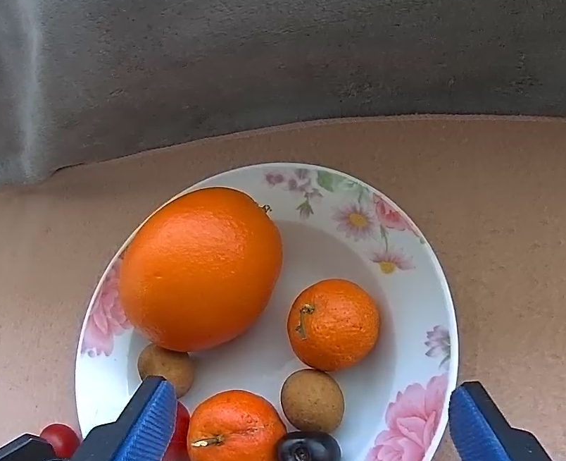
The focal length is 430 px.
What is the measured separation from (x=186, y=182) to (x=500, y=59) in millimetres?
188

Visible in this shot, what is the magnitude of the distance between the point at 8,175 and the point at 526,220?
0.388 meters

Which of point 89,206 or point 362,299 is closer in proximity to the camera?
point 362,299

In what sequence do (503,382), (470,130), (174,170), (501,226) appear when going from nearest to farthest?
(503,382)
(501,226)
(470,130)
(174,170)

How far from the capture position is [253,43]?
0.180 metres

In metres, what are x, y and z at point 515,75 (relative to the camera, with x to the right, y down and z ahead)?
(0.107, -0.075, 0.173)

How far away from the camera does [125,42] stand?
0.583ft

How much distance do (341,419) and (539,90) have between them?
177 mm

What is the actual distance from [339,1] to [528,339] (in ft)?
0.520

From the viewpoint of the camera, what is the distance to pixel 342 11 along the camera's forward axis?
0.160 m

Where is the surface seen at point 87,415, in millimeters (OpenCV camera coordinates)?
(-96, 87, 182)

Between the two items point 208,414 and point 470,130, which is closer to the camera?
point 208,414

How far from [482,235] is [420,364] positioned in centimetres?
7.2

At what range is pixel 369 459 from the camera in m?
0.142

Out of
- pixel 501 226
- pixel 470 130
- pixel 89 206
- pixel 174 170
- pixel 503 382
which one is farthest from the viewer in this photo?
pixel 89 206

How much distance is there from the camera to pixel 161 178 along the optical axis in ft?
0.888

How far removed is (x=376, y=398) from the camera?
15.7 centimetres

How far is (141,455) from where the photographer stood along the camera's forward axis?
86 mm

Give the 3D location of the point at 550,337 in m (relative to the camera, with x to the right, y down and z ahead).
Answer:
(0.112, 0.043, 0.154)

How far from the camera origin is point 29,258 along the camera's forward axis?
0.973 feet

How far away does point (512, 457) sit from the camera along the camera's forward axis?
7.1cm

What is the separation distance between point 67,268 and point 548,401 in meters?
0.292

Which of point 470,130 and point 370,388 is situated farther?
point 470,130
